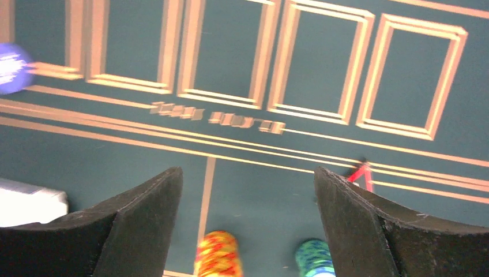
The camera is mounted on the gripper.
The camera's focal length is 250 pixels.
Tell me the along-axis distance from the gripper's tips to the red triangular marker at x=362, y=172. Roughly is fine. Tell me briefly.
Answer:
Around 3 inches to go.
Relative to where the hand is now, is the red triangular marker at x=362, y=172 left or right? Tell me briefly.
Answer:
Right.
